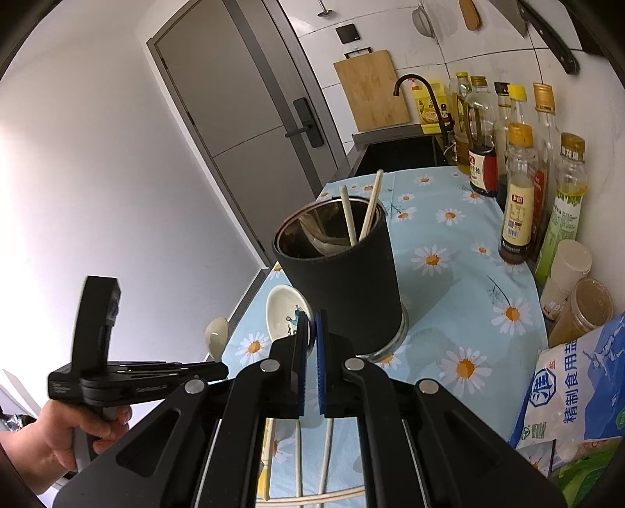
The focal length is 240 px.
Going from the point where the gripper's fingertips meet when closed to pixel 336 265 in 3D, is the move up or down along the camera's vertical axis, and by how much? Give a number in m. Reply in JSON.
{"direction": "up", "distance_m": 0.032}

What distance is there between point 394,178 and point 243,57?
3.453 ft

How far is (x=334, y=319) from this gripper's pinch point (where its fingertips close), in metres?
0.100

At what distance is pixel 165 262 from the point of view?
1.267 metres

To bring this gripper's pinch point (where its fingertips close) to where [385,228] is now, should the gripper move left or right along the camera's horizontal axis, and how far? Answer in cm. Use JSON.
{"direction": "right", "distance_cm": 6.4}

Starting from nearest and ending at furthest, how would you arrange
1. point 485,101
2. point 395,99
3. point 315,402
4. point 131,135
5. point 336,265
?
point 336,265
point 315,402
point 485,101
point 395,99
point 131,135

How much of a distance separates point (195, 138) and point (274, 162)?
600 mm

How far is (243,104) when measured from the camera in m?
1.093

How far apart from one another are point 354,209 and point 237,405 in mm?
219

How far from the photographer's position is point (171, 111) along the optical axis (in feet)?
3.883

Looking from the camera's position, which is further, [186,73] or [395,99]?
[186,73]

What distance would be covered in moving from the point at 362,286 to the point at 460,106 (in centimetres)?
53.8

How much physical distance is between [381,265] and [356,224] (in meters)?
0.068

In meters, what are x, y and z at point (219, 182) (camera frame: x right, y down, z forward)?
(-0.625, -0.530, 1.521)

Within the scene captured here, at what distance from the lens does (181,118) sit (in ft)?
4.013

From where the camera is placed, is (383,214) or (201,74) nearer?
(383,214)

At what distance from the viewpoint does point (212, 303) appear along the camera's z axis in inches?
61.86

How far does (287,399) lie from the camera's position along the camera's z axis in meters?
0.069

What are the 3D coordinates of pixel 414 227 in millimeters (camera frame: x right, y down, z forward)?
(196, -60, 420)

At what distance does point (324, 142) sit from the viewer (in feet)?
3.713

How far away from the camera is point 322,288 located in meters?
0.196

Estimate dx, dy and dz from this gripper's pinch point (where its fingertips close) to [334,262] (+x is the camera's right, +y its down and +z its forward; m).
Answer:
(0.017, -0.034, 0.047)

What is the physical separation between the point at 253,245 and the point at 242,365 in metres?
1.600

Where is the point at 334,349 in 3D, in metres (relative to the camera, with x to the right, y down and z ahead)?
(0.010, 0.037, 0.092)

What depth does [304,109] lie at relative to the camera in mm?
1025

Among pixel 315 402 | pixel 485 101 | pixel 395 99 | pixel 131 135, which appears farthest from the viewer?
pixel 131 135
